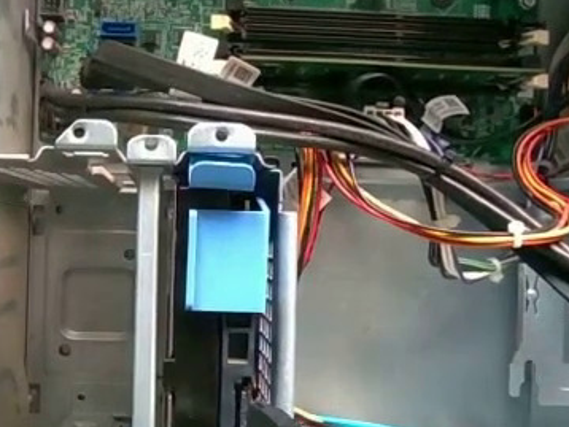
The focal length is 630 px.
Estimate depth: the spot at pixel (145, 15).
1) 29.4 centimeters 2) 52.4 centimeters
1
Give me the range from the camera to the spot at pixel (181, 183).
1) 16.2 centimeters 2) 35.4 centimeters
1
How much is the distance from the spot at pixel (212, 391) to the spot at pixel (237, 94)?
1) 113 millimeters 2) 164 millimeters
1
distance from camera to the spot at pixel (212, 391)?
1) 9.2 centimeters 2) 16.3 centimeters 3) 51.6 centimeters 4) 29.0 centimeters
2
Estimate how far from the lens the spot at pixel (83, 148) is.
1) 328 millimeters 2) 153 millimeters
2
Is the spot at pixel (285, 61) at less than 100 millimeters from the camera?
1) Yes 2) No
2
